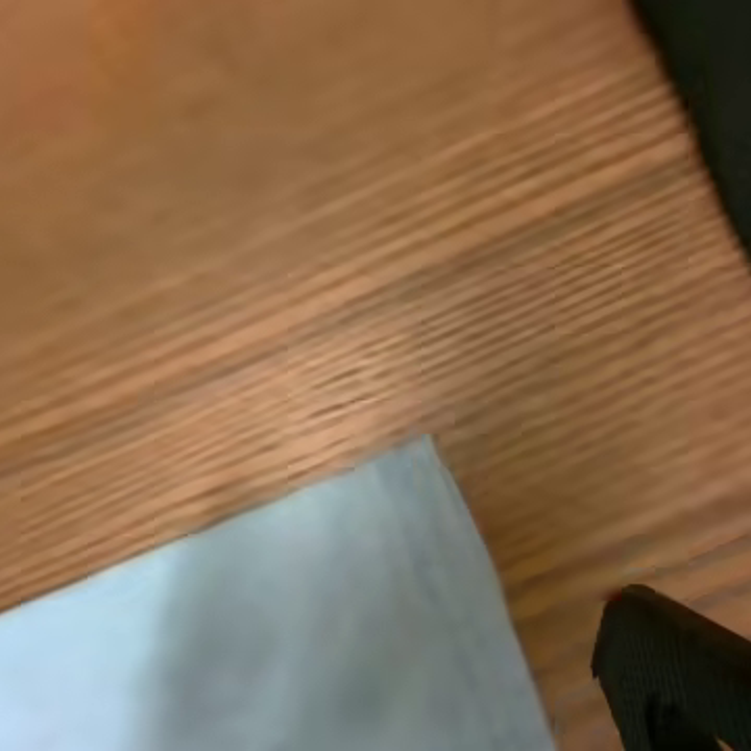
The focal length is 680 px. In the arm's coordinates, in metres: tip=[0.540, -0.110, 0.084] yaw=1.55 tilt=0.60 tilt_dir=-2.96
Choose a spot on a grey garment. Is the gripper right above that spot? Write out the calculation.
Grey garment: pixel (303, 628)
Going straight down, the gripper lands at: (328, 554)
Offset right in the image ≈ -0.007 m
Offset up in the image ≈ -0.019 m
Image right, in the arm's axes = (cos(yaw), sin(yaw)) = (cos(1.55), sin(1.55)) = (0.021, 1.000)
Image up, in the arm's axes = (-sin(yaw), cos(yaw)) = (-1.000, 0.021)
Move = offset right × image right + offset up × image up = -0.007 × (0.021, 1.000) + (-0.019) × (-1.000, 0.021) = (0.019, -0.007) m
Target = tip + move = (0.540, -0.110) + (0.019, -0.007) = (0.559, -0.117) m
Distance to move = √(0.019² + (-0.007)²) = 0.02025 m
Lined up (within 0.02 m)? 0.02025 ≥ 0.02, so no
